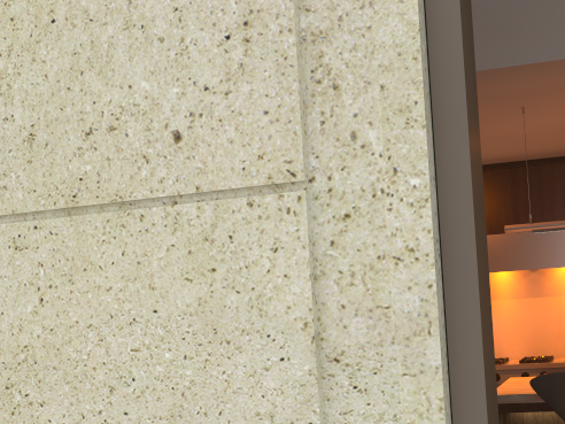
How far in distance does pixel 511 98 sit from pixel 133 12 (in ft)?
13.9

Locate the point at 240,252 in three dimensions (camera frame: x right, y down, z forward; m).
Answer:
(-0.08, 0.08, 1.95)

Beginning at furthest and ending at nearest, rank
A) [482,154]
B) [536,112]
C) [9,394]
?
[482,154] → [536,112] → [9,394]

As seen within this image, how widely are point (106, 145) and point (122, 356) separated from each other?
0.43 m

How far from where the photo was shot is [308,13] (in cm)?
197

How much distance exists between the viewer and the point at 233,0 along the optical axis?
2.00 meters

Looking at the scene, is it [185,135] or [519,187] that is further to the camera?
[519,187]

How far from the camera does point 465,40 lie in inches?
77.0

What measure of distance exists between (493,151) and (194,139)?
6.25 m

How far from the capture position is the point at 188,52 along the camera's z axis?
2.02 m

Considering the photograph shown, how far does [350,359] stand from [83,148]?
700mm

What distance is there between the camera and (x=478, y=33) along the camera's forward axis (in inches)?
207

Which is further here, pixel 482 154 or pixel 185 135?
pixel 482 154

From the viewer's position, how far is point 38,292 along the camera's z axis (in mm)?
2107

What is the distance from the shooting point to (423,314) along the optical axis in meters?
1.85

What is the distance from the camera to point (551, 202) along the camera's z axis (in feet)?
27.9

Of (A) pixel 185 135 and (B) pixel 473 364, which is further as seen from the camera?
(A) pixel 185 135

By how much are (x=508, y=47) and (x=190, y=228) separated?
3557mm

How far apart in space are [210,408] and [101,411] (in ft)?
0.80

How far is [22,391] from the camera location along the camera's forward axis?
2.10 metres

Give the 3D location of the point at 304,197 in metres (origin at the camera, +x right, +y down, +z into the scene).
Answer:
(0.04, -0.03, 1.92)

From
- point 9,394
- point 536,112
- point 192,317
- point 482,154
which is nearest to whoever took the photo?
point 192,317

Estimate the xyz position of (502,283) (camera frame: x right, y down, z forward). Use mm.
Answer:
(1905, 621, 8862)
